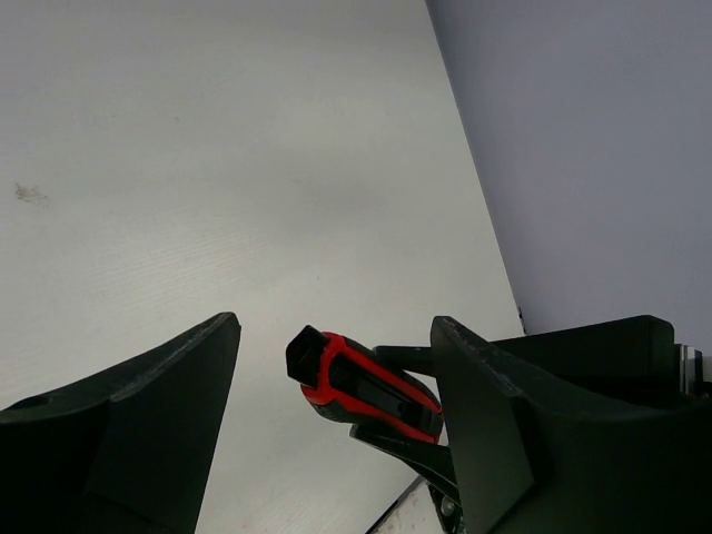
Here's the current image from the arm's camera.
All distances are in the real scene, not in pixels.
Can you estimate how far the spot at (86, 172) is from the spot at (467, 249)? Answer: 0.523 m
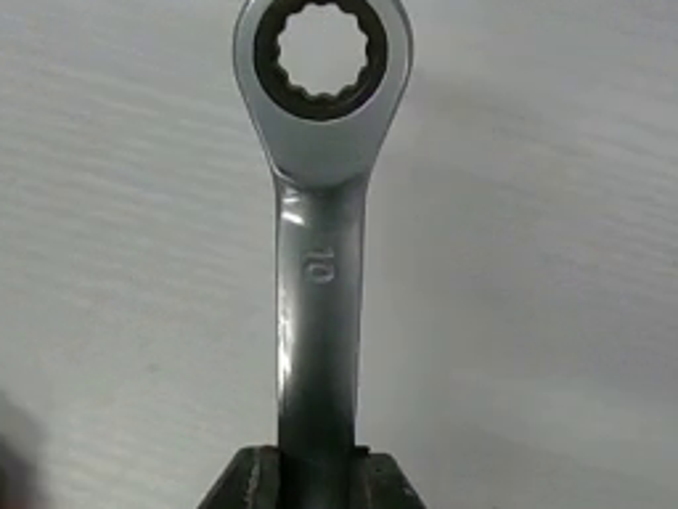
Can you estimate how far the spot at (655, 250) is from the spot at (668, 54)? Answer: 0.034 m
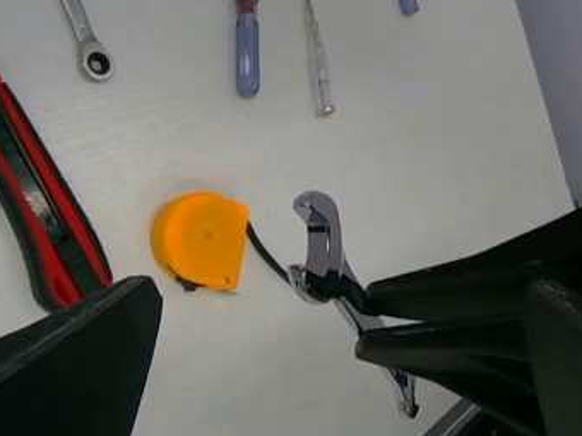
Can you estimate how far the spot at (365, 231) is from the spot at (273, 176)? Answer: 0.094 m
